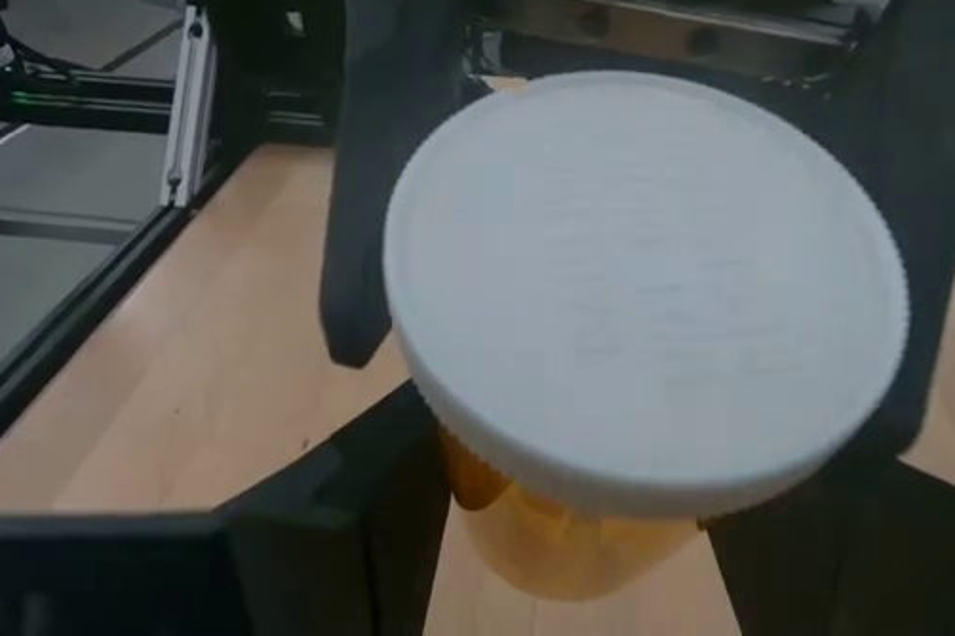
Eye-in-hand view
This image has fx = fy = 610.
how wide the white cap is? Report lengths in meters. around 0.044 metres
